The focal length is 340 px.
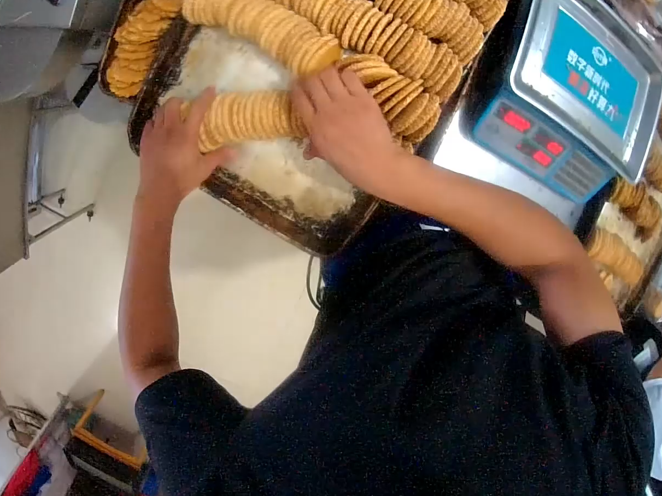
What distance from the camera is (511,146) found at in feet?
1.763

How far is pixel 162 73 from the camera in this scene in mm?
432

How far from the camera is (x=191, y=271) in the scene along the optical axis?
150.1 centimetres

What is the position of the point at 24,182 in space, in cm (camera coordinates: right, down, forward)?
(-119.2, -23.0, 89.4)

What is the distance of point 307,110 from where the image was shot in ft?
1.249

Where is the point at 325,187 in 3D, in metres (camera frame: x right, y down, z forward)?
(-0.008, -0.094, 0.523)

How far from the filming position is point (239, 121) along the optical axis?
425mm

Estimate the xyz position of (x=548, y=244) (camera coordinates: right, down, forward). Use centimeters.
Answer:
(23.6, 0.1, 31.1)

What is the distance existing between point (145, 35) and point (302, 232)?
1.402 feet

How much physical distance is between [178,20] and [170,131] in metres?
0.192

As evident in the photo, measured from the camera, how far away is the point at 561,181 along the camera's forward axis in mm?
548

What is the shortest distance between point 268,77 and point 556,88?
18.55 inches

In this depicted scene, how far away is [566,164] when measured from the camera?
51.4 centimetres

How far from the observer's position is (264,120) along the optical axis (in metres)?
0.427

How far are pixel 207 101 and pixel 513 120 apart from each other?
491mm

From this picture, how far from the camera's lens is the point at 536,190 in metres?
0.604
